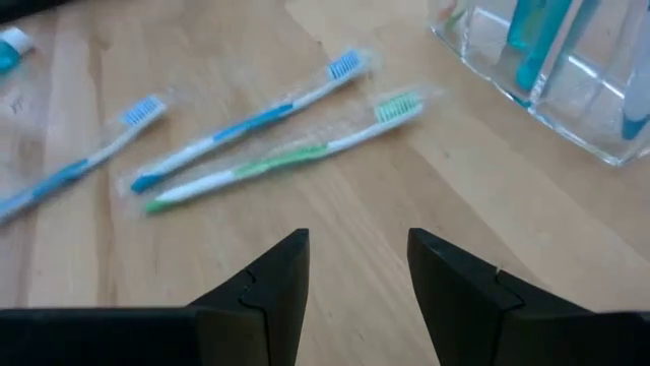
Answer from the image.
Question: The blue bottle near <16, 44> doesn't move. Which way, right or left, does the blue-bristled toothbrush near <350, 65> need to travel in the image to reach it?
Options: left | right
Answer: left

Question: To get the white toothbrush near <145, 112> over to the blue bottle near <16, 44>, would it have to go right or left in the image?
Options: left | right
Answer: left

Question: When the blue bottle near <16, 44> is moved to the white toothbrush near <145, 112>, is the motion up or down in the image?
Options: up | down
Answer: down

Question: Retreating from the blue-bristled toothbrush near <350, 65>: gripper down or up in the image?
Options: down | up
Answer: down

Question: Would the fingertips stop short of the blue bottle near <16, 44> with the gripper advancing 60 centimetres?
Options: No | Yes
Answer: No

